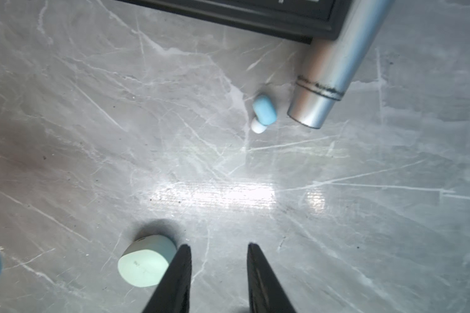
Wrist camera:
how far away is the loose earbud @ (263, 112) from the camera in this shot
Reply in plain English.
The loose earbud @ (263, 112) sits 15.4 cm from the camera.
how far away is the microphone @ (331, 77) from the camera in this shot
Reply in plain English.
The microphone @ (331, 77) sits 12.3 cm from the camera.
How much left-right adjustment before the fingers are lined up with the microphone @ (331, 77)? Reply in plain English.
The left/right gap between the gripper fingers and the microphone @ (331, 77) measures 6.8 cm to the right.
